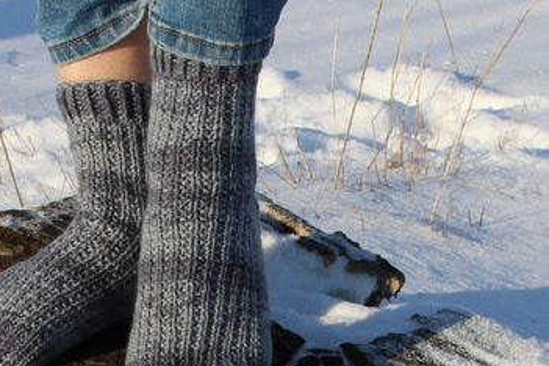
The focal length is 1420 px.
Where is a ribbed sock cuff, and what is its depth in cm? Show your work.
Pixel: (199, 69)
Opposite edges: (152, 63), (258, 74)
Size in pixels = sqrt((258 - 152)^2 + (74 - 63)^2) = 107 px
True size ≈ 9.1 cm
Distance = focal length * true size / size in pixels = 1420 * 9.1 / 107 = 120.8 cm
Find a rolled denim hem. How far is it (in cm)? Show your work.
Pixel: (208, 47)
Opposite edges: (150, 36), (266, 55)
Size in pixels = sqrt((266 - 150)^2 + (55 - 36)^2) = 118 px
True size ≈ 9.8 cm
Distance = focal length * true size / size in pixels = 1420 * 9.8 / 118 = 117.9 cm
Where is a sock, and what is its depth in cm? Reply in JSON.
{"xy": [200, 255], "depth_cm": 123.7}
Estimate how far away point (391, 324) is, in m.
1.391
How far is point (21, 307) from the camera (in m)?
1.262
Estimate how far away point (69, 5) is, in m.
1.281
